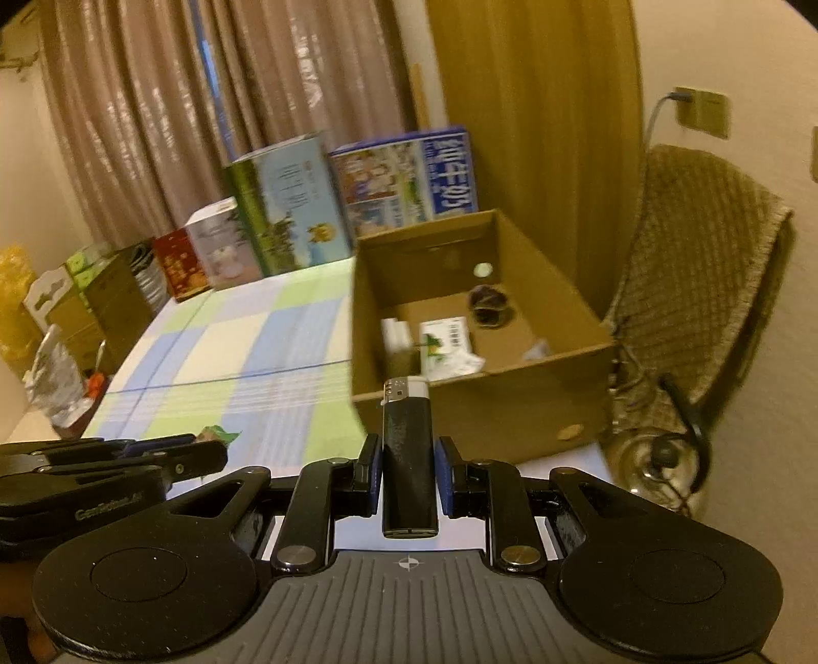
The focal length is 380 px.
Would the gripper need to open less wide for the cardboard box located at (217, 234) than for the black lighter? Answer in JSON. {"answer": "no"}
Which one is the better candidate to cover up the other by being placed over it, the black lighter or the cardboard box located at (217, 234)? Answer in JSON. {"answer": "the cardboard box"}
